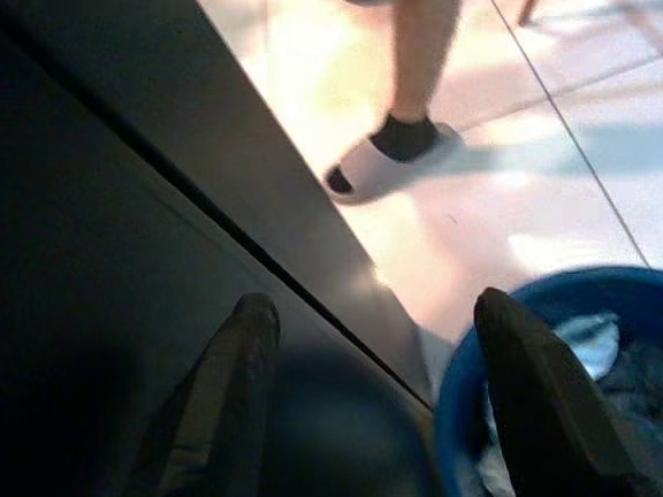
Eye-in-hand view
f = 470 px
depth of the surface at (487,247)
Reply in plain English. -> The surface at (487,247) sits 756 millimetres from the camera.
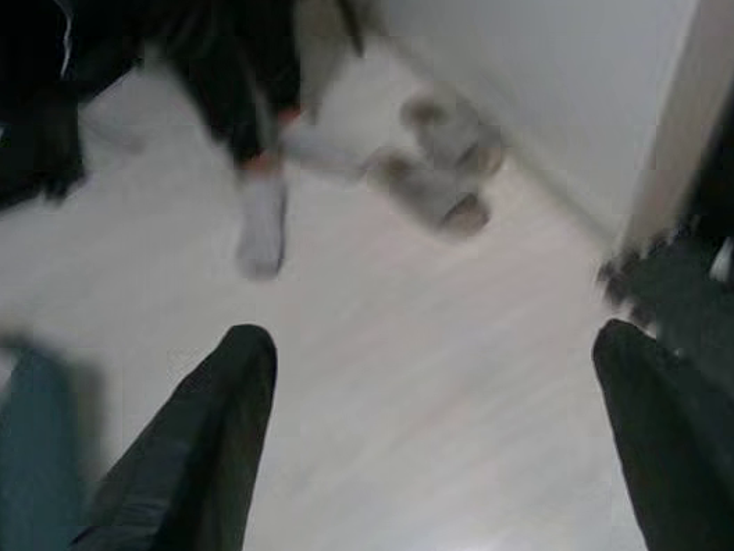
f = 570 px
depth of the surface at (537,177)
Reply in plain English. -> The surface at (537,177) sits 1051 millimetres from the camera.
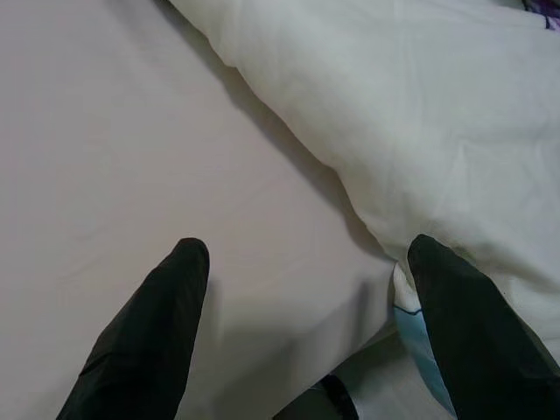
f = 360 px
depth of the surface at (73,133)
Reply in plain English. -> The surface at (73,133) sits 211 millimetres from the camera.
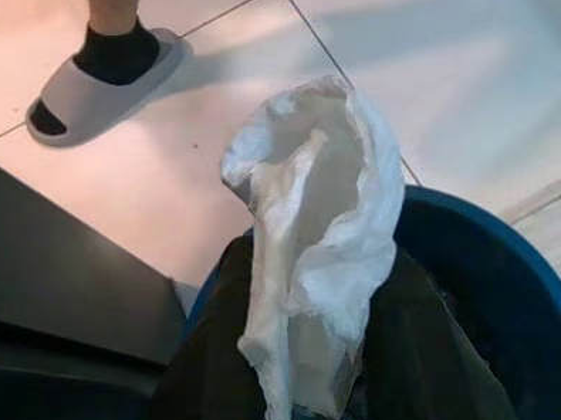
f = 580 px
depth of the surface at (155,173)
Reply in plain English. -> The surface at (155,173) sits 837 millimetres from the camera.
